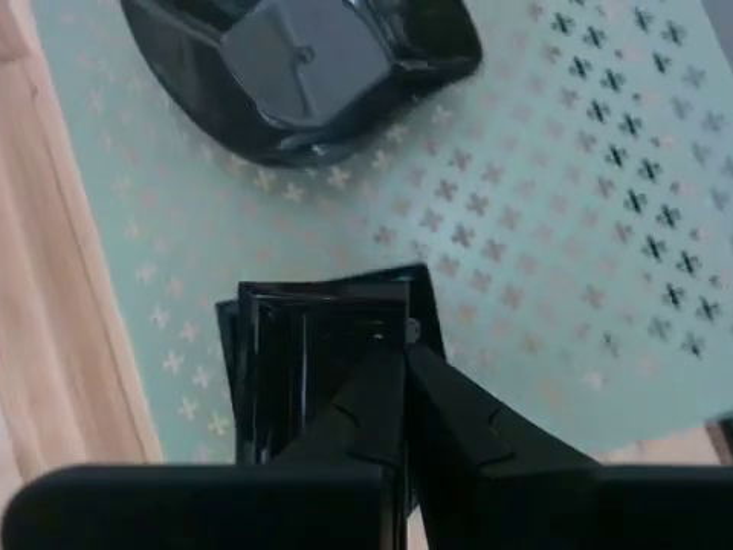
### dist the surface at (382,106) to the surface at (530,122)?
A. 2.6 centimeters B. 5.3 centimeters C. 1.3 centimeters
B.

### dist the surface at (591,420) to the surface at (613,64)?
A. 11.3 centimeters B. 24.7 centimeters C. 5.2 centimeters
A.

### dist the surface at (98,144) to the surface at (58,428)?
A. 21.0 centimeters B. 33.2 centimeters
A.

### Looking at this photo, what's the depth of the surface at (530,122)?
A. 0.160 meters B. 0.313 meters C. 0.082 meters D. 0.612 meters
A.

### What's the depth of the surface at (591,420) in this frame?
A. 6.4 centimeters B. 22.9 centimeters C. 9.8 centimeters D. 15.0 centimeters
D.

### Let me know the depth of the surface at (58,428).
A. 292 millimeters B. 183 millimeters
A.

